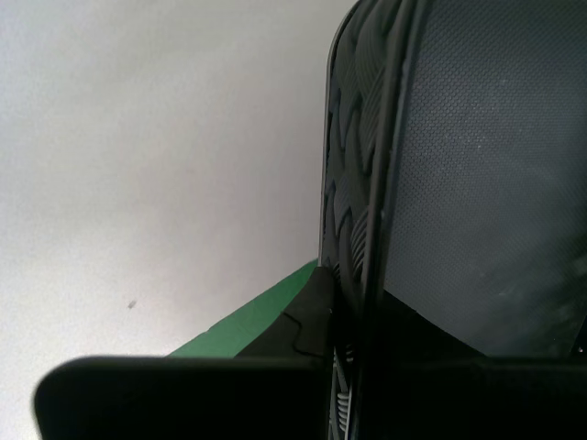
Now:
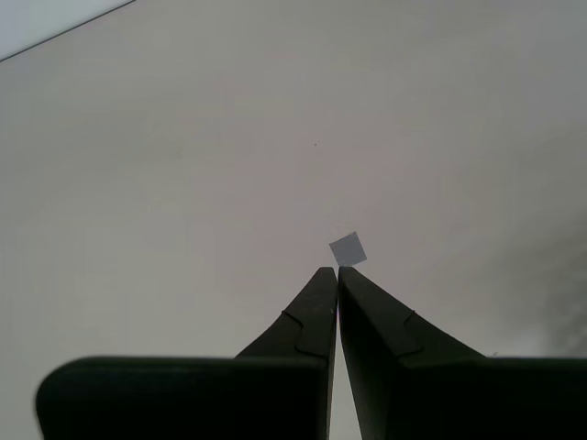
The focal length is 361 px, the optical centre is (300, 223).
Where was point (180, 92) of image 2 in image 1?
out of view
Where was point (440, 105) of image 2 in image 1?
out of view
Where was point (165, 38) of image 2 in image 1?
out of view
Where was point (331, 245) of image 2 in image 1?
out of view
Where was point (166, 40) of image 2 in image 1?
out of view
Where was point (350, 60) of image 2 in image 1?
out of view
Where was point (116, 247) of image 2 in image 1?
out of view
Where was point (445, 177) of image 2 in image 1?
out of view
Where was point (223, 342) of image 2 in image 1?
out of view
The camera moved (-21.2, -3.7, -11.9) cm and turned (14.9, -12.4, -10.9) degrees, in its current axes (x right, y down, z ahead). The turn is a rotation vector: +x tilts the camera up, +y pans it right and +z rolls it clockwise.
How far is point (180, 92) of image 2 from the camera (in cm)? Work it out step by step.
Match in image 1: out of view, so can't triangulate
Depth by eye: about 30.9 cm
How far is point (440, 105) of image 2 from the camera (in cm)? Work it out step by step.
Match in image 1: out of view, so can't triangulate
Depth by eye: about 29.1 cm
